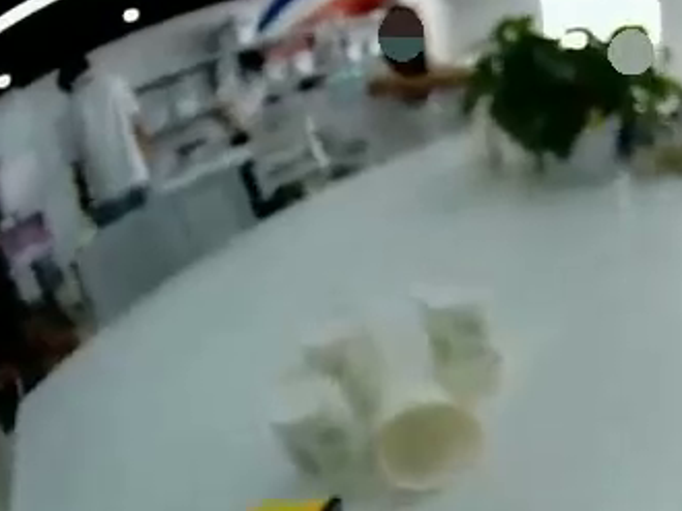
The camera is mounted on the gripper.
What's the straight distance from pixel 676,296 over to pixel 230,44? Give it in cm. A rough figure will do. 527 centimetres.
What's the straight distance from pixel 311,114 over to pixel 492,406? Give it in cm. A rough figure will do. 260 centimetres.
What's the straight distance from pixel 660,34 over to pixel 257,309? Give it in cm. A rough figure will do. 548 centimetres.
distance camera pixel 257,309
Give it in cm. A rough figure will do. 62 centimetres.
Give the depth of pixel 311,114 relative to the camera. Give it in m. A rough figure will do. 2.69 metres.
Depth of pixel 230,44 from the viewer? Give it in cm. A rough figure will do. 464 centimetres.
